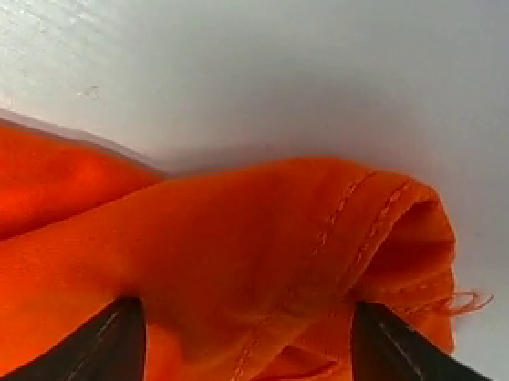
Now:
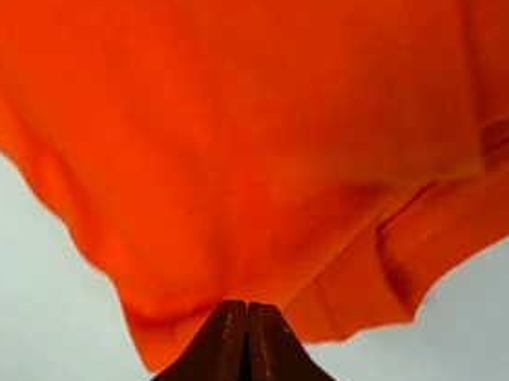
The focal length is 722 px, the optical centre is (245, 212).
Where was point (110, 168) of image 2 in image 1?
out of view
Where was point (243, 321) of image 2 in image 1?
on the gripper
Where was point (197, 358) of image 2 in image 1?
on the gripper
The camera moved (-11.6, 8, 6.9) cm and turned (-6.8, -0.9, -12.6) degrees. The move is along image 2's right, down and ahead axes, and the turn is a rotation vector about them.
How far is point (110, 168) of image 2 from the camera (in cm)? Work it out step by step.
Same point in image 1: out of view, so can't triangulate
Depth: about 18.5 cm
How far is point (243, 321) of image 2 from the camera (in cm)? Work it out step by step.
Same point in image 1: it moves with the camera, so can't triangulate
Depth: about 12.5 cm
